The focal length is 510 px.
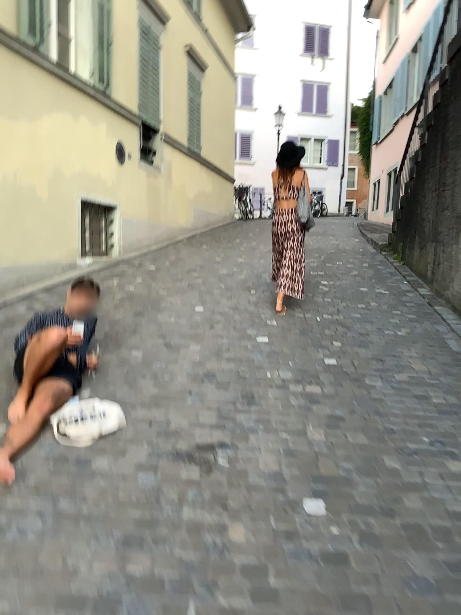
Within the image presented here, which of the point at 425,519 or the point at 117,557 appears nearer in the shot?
the point at 117,557

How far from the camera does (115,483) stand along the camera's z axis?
7.21ft

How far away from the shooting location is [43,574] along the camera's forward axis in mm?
1744

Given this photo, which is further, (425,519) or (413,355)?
(413,355)

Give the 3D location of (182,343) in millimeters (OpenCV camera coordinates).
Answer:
(-376, 342, 4082)

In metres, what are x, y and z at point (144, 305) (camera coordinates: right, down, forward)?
(-0.80, 0.04, 4.80)

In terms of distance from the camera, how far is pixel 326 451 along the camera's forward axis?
2.58 metres

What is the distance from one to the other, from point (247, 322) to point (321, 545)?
2.81 meters

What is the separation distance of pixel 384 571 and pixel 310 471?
2.09ft

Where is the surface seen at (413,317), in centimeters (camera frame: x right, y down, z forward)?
(179, 16, 499)

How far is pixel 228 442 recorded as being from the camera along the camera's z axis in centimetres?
258

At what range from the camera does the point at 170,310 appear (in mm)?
4742

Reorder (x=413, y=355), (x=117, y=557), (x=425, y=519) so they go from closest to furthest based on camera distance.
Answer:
(x=117, y=557), (x=425, y=519), (x=413, y=355)

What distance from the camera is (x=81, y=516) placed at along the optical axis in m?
2.02

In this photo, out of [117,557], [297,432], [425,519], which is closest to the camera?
[117,557]

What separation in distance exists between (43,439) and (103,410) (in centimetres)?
33

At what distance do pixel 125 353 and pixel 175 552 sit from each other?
2.21 metres

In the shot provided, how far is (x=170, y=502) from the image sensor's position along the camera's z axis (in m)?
2.12

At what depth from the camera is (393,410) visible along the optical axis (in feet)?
10.1

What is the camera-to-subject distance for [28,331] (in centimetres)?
302

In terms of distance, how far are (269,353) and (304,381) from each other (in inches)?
22.7

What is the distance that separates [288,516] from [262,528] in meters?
0.14
